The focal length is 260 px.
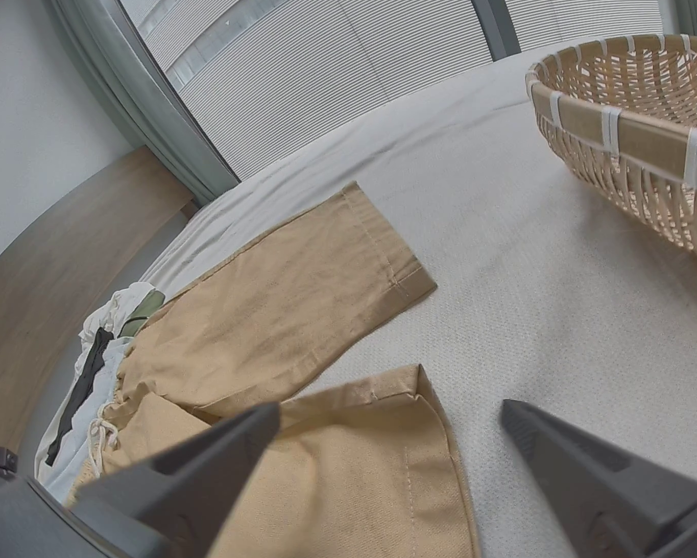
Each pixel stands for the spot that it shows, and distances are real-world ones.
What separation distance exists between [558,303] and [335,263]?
6.85 inches

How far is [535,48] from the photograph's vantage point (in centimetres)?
62.5

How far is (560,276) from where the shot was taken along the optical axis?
0.11m

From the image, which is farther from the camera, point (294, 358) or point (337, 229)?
point (337, 229)

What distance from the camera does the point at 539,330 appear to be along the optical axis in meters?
0.10

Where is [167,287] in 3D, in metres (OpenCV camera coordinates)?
(-0.430, 0.021, 0.573)

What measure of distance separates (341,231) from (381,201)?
0.179 ft

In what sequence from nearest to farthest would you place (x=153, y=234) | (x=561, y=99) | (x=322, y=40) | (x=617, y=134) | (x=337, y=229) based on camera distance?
1. (x=617, y=134)
2. (x=561, y=99)
3. (x=337, y=229)
4. (x=322, y=40)
5. (x=153, y=234)

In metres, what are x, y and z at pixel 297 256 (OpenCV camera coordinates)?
(-0.055, -0.024, 0.284)

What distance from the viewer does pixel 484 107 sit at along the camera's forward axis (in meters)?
0.34

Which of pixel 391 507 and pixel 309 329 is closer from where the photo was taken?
pixel 391 507

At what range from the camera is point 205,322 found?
0.30 metres

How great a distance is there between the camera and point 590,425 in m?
0.06

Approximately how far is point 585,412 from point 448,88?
79.6cm

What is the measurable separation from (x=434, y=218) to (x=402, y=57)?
1.07m

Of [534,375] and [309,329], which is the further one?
[309,329]

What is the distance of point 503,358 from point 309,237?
24.4 cm

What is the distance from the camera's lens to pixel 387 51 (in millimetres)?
842

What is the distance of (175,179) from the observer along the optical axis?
1.21 meters

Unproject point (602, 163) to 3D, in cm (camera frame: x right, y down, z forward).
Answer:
(10.1, -4.7, 7.1)

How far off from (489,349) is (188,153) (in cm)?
145.8

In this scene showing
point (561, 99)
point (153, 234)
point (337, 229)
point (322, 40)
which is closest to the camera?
point (561, 99)

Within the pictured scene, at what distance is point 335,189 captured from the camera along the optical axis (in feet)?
1.23
